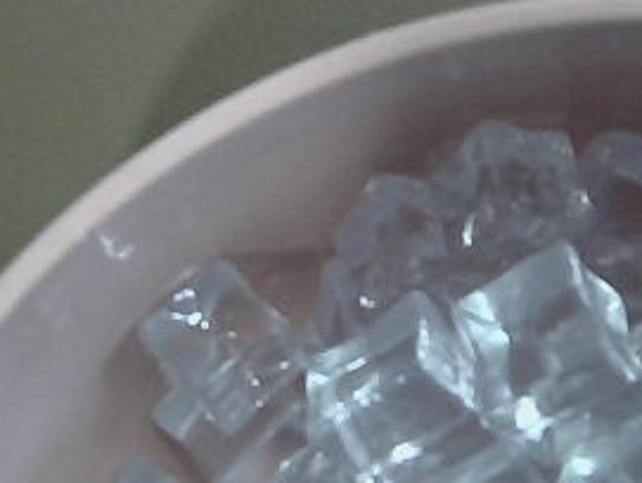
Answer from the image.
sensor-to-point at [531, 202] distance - 169 mm
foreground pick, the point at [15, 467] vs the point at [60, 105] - the point at [15, 467]
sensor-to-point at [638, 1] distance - 120 mm
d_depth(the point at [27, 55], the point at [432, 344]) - 59 mm
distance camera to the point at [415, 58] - 123 mm
